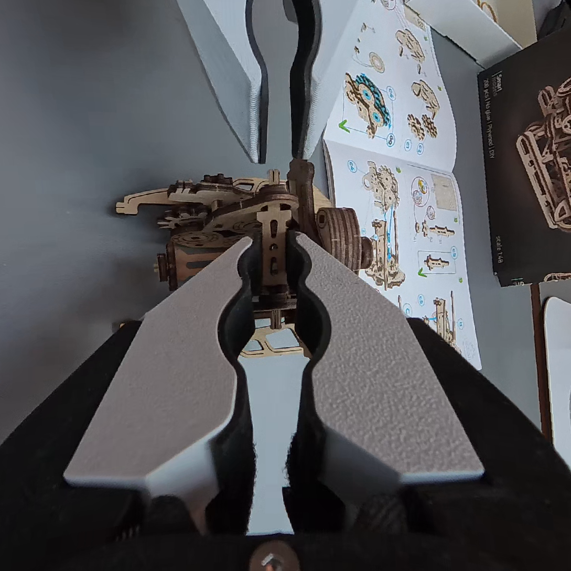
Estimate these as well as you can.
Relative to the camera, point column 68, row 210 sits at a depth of 0.15m.
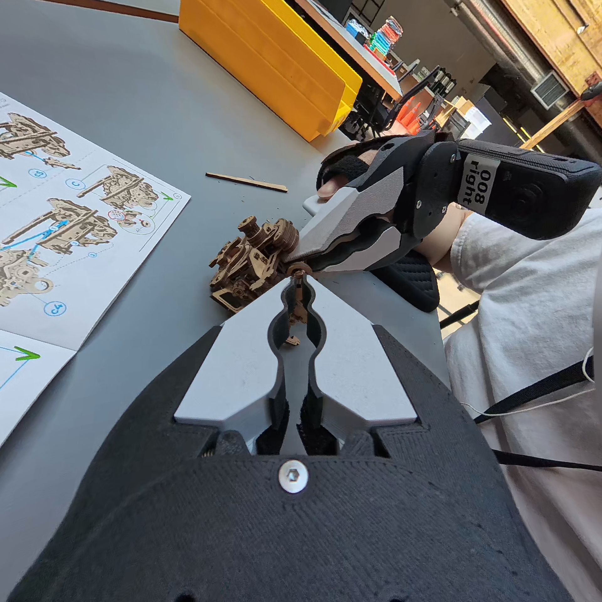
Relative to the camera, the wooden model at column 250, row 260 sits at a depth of 0.15m.
